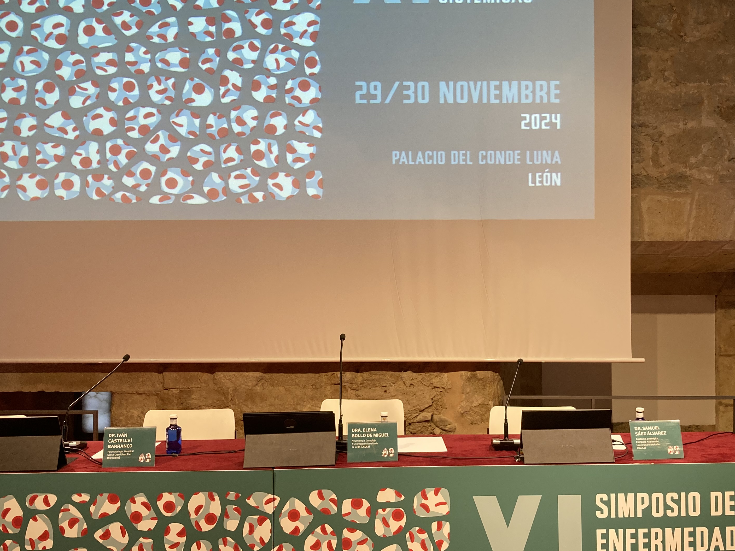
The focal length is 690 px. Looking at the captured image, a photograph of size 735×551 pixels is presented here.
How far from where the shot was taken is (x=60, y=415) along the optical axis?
13.4 ft

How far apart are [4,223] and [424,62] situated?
2.52 metres

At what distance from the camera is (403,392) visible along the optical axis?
13.4 ft

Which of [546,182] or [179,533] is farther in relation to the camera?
[546,182]

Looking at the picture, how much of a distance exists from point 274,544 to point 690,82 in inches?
135

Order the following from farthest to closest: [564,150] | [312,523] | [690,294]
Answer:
[690,294] → [564,150] → [312,523]

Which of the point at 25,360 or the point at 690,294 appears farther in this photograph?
the point at 690,294

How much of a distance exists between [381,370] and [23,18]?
9.32 ft

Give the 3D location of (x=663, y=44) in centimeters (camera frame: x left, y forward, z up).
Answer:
(-176, 392, 138)

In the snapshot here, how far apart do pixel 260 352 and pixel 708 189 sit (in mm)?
2795

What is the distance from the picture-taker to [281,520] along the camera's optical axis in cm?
221

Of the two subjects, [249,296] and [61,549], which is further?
[249,296]

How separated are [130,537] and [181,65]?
2628 mm

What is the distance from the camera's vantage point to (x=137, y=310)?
4.01 meters

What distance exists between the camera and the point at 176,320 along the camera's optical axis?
4002 mm

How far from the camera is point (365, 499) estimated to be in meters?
2.20

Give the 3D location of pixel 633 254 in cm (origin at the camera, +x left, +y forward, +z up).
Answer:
(-175, 439, 14)

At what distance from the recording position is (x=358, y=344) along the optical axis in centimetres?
393

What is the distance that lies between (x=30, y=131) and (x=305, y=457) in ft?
9.10

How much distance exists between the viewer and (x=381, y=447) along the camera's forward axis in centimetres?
229

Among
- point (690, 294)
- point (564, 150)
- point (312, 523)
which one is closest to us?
point (312, 523)

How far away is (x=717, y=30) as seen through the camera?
12.7 ft

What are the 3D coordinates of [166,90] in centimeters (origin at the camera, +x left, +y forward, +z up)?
(111, 393, 104)
